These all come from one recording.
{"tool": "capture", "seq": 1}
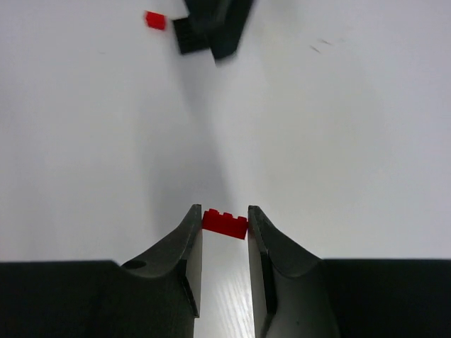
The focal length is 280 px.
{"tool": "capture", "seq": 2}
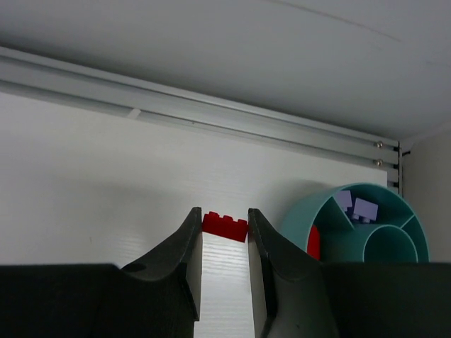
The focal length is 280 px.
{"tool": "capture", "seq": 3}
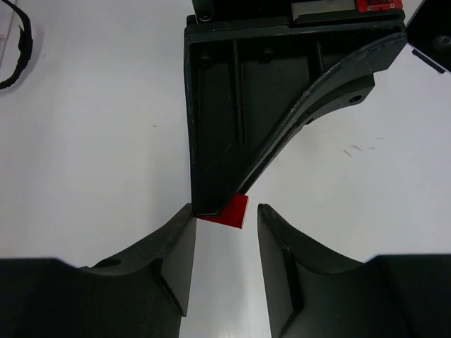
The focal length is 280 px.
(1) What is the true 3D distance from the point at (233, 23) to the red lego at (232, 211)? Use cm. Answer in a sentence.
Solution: In the real scene, the point at (233, 23) and the red lego at (232, 211) are separated by 8.6cm, point to point.
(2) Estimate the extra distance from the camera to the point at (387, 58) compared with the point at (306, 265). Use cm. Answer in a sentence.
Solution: Along the depth axis, the point at (387, 58) lies beyond the point at (306, 265) by 6.1cm.
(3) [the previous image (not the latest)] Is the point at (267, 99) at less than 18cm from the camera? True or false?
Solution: false
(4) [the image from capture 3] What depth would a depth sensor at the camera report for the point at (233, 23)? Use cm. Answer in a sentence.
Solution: The image puts the point at (233, 23) at a depth of 12.6cm.
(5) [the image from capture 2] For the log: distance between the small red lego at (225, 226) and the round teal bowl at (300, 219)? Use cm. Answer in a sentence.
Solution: The distance of the small red lego at (225, 226) from the round teal bowl at (300, 219) is about 17.3cm.
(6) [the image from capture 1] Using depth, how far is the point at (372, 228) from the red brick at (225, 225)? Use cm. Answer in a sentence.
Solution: The direct distance between the point at (372, 228) and the red brick at (225, 225) works out to 23.8cm.
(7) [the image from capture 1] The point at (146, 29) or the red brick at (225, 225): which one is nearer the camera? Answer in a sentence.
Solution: Between the red brick at (225, 225) and the point at (146, 29), the nearer to the camera turns out to be the red brick at (225, 225).
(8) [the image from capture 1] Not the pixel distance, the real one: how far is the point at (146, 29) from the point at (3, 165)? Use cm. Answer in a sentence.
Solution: The segment joining the point at (146, 29) and the point at (3, 165) has a length of 22.5cm.
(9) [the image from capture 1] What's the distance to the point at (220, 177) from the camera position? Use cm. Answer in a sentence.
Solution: Along the camera's viewing axis, the point at (220, 177) is 31.1cm out.
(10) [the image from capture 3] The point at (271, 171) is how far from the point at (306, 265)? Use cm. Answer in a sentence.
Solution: Measured point to point, the point at (306, 265) and the point at (271, 171) are 28.9cm apart.
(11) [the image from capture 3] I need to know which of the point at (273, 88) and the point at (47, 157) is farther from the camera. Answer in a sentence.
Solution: Of the point at (273, 88) and the point at (47, 157), the one farther from the camera is the point at (47, 157).
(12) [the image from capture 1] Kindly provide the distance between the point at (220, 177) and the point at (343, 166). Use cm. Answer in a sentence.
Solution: distance from the point at (220, 177) to the point at (343, 166) is roughly 14.3cm
